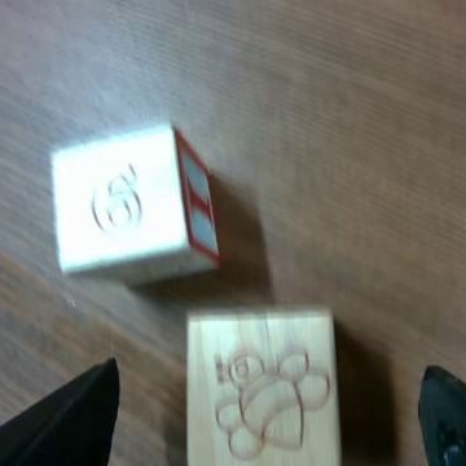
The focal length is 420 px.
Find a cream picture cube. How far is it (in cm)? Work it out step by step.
Location: (133, 209)
Edge pixels: (56, 217), (209, 196)
Apparent size = sqrt((209 - 56)^2 + (217 - 196)^2) = 154 px
True size: about 3.6 cm
Depth = focal length * true size / apparent size = 420 * 3.6 / 154 = 9.8 cm
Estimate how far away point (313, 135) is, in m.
0.12
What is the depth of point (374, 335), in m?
0.11
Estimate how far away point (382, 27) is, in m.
0.13
